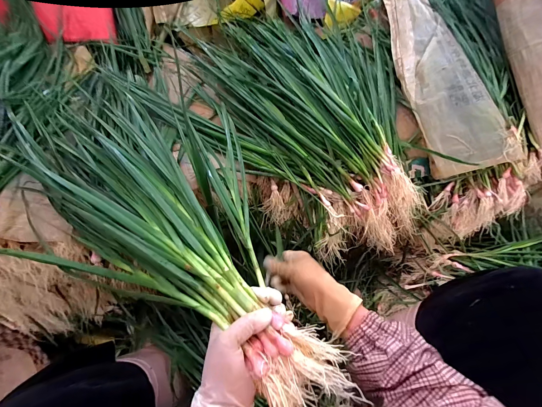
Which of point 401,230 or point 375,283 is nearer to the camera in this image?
point 401,230

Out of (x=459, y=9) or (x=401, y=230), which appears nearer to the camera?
(x=401, y=230)

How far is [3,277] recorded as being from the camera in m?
0.436

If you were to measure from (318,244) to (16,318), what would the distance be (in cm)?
62.2

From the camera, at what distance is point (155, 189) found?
0.432m

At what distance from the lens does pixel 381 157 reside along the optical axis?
535 millimetres

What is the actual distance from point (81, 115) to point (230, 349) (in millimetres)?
529

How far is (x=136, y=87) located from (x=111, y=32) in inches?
9.81

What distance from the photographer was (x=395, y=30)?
636 millimetres

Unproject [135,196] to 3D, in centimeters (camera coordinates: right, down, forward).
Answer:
(-21.5, -1.1, 42.3)

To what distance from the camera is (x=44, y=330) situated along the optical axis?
553mm

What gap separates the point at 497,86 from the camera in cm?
64.8

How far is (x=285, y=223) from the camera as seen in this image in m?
0.582

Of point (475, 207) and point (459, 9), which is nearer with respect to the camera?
point (475, 207)

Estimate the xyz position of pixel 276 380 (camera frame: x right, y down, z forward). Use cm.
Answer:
(0.6, 18.5, 27.8)

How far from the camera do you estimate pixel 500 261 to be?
0.642 metres

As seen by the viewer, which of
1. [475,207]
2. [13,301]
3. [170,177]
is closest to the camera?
[170,177]

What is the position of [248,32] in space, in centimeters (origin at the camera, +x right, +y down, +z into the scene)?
(-5.4, -41.5, 64.8)

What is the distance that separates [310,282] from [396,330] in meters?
0.129

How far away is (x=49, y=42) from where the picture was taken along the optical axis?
644 mm

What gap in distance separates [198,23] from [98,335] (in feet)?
2.826

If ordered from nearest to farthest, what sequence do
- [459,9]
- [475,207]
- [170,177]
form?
[170,177]
[475,207]
[459,9]

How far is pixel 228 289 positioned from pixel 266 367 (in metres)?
0.096
